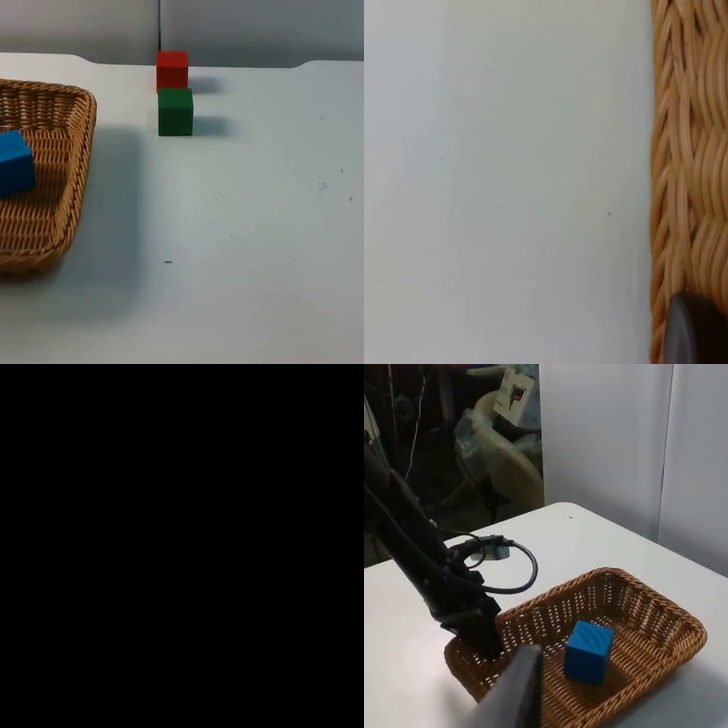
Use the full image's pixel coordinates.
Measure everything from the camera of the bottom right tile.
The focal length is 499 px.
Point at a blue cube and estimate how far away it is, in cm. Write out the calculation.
Location: (588, 649)
Edge pixels: (579, 681), (594, 624)
Size in pixels = √((594 - 579)² + (681 - 624)²) = 59 px
Real size ≈ 7.3 cm
Depth = focal length · real size / size in pixels = 499 · 7.3 / 59 = 61.7 cm
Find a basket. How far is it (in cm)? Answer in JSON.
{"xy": [661, 619], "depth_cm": 68.7}
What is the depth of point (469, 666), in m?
0.62
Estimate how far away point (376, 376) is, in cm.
266.5
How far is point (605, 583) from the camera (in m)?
0.75
